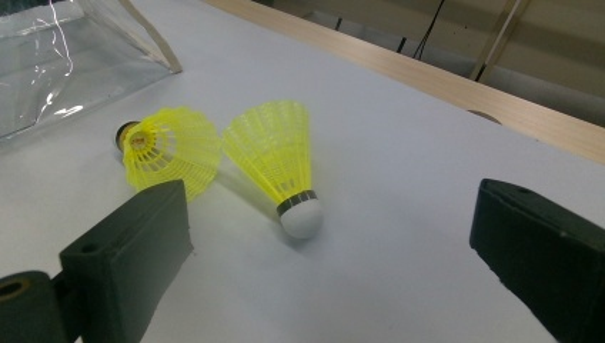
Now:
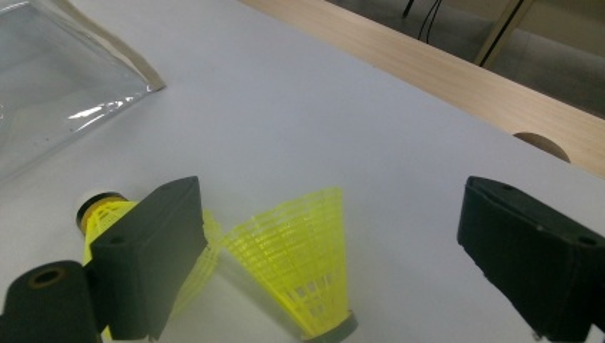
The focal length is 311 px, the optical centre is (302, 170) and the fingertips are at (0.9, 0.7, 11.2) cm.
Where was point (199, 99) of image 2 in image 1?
[208, 79]
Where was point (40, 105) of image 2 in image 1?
[86, 80]
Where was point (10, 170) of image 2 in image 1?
[63, 118]
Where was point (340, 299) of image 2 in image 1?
[303, 177]
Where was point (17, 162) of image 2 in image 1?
[69, 113]
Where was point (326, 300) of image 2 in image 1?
[292, 177]
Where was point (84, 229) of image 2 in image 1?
[122, 147]
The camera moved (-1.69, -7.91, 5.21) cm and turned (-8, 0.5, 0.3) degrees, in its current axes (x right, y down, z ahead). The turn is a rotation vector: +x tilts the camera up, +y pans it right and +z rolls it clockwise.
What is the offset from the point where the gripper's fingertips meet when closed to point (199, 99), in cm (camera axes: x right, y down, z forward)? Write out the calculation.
In image 1: (208, 79)
Lens distortion: small
With the camera's turn undone = (208, 79) rotated by (8, -0.5, -0.3) degrees = (199, 30)
Parallax in y = 30 − 99 = -69 px
Pixels from centre = 30 − 170 = -140 px
Depth = (focal length × move down − pixels from centre × move ahead) / parallax = (311 × (-7.91) − (-140) × 5.21) / (-69) = (-2460.01 − (-729.4)) / (-69) = -1730.61 / (-69) = 25.1 cm
Right of the camera = (x − centre x) × depth / focal length = (199 − 302) × 25.1 / 311 = -8.3 cm
Down from the camera = (y − centre y) × depth / focal length = (99 − 170) × 25.1 / 311 = -5.7 cm
Offset = (right, down, depth) − fingertips = (-8.3, -5.7, 25.1) − (0.9, 0.7, 11.2) = (-9.2, -6.4, 13.9) cm
Between the fingers? no
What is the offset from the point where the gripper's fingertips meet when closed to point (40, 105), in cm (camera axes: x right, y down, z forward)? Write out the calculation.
In image 1: (86, 80)
Lens distortion: small
With the camera's turn undone = (86, 80) rotated by (8, -0.5, -0.3) degrees = (70, 31)
Parallax in y = 31 − 105 = -74 px
Pixels from centre = 31 − 170 = -139 px
Depth = (focal length × move down − pixels from centre × move ahead) / parallax = (311 × (-7.91) − (-139) × 5.21) / (-74) = (-2460.01 − (-724.19)) / (-74) = -1735.82 / (-74) = 23.5 cm
Right of the camera ≈ -20.0 cm
Down from the camera ≈ -5.0 cm
Offset = (right, down, depth) − fingertips = (-20.0, -5.0, 23.5) − (0.9, 0.7, 11.2) = (-20.9, -5.7, 12.3) cm
Between the fingers? no
